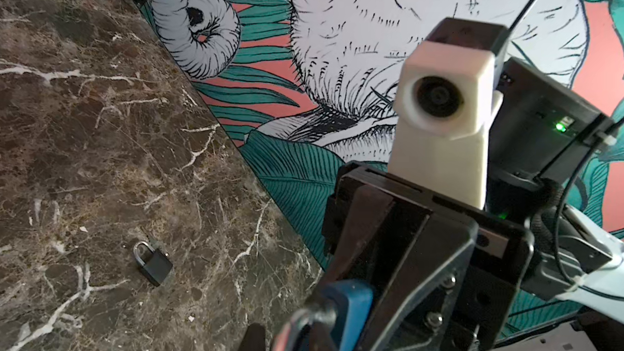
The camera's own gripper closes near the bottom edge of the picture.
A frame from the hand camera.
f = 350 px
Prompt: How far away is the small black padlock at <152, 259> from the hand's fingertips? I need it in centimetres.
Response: The gap is 35.1 centimetres.

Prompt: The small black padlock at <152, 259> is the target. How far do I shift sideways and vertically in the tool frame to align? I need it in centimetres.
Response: Move 14.6 centimetres to the left and 20.7 centimetres down.

